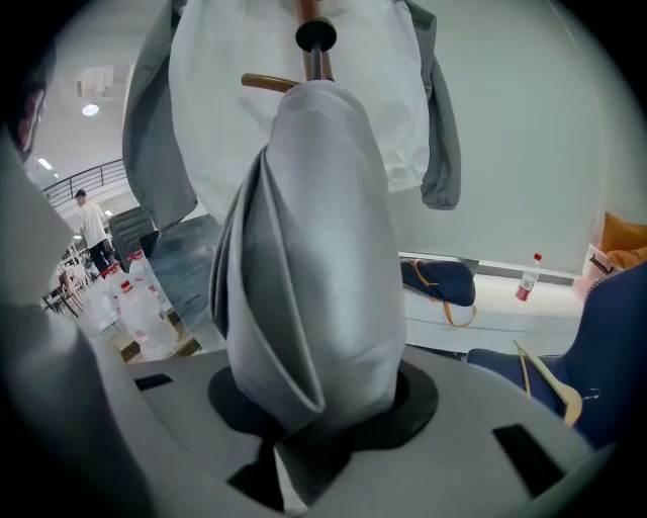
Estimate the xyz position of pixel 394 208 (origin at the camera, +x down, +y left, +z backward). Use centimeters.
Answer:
(-21.4, -28.9, -58.0)

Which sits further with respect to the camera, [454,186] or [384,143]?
[454,186]

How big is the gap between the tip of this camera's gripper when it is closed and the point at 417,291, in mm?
591

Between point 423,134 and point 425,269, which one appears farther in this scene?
point 425,269

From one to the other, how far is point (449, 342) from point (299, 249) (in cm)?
74.2

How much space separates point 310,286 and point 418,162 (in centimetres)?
28.1

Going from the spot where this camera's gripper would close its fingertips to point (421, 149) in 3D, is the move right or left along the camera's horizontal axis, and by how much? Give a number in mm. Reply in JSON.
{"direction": "right", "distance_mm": 163}

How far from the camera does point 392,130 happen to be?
0.178m

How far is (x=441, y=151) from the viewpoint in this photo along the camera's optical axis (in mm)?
221

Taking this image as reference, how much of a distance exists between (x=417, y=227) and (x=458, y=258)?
25.9 cm

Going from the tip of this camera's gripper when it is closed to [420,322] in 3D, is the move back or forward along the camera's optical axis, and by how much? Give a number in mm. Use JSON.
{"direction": "forward", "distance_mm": 424}

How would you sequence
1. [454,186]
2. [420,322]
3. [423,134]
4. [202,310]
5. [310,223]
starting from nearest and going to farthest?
[310,223]
[423,134]
[454,186]
[202,310]
[420,322]

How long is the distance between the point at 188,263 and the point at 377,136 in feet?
1.901

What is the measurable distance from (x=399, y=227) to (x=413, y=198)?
0.438 ft

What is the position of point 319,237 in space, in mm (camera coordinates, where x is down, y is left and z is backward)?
(-8, 2, -50)

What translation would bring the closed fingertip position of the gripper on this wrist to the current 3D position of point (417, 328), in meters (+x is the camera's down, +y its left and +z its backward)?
(0.221, -0.383, -0.433)

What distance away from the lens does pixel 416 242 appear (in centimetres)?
61.9

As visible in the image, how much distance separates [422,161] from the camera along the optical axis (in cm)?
20.6

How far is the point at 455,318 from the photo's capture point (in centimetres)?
45.8

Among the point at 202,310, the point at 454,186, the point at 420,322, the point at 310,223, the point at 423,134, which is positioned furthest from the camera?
the point at 420,322

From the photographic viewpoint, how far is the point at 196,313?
0.418 meters

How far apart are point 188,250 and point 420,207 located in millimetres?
836

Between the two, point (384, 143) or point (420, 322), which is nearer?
point (384, 143)

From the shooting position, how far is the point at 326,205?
5.0 cm

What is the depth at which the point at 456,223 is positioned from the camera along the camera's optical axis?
1.650 feet

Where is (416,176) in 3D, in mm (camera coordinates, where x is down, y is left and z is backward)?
(-145, -157, -221)

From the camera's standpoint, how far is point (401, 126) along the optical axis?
6.80 inches
